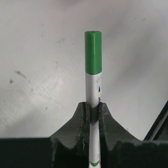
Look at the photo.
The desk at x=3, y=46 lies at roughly 24.8cm from the camera.
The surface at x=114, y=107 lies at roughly 31.3cm from the camera.
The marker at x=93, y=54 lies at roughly 12.5cm from the camera.
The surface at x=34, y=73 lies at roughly 26.1cm from the camera.
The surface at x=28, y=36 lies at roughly 26.6cm from the camera.
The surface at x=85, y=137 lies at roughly 7.8cm from the camera.
